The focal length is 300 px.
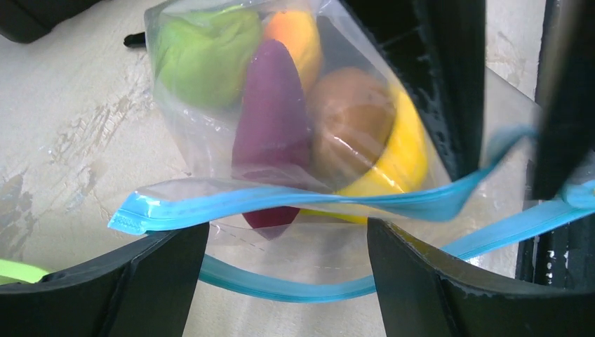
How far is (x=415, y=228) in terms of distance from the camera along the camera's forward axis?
217 millimetres

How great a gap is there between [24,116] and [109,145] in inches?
4.96

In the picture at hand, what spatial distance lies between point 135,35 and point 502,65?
0.366 m

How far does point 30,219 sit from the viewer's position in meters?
0.277

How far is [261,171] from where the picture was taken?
0.206 metres

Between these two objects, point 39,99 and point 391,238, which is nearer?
point 391,238

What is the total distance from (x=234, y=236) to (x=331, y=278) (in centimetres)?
8.1

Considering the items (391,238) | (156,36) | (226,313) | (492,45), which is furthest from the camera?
(156,36)

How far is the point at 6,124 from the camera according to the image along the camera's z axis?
32.7 centimetres

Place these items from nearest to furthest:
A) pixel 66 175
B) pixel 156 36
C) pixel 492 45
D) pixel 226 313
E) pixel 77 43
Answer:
pixel 226 313 < pixel 492 45 < pixel 66 175 < pixel 156 36 < pixel 77 43

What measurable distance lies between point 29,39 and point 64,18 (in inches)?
1.89

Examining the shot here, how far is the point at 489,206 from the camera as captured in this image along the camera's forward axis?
0.702ft

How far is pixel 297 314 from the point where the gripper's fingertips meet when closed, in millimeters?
98

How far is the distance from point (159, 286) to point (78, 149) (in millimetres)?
274

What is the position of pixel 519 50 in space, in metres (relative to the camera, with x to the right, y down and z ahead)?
(0.185, -0.101, 0.254)

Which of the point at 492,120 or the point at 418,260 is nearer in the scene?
the point at 418,260

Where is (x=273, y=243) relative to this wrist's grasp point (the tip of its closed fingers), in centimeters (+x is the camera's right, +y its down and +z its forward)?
(-1.4, 3.1, 8.2)

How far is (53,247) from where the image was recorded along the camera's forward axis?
262 mm

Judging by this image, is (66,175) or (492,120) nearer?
(492,120)

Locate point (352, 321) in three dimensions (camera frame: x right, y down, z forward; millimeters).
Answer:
(34, 102, 202)

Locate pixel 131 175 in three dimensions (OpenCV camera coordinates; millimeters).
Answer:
(-156, 5, 276)

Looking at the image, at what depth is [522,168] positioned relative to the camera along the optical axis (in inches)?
8.64

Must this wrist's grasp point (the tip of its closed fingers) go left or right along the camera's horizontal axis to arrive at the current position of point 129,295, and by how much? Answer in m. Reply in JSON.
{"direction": "left", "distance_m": 0.038}

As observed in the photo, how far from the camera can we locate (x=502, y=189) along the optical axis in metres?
0.217

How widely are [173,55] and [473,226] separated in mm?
289

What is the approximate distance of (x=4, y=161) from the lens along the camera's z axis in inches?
12.15

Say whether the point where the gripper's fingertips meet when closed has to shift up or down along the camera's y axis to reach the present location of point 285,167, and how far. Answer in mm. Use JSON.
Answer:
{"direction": "up", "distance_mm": 26}
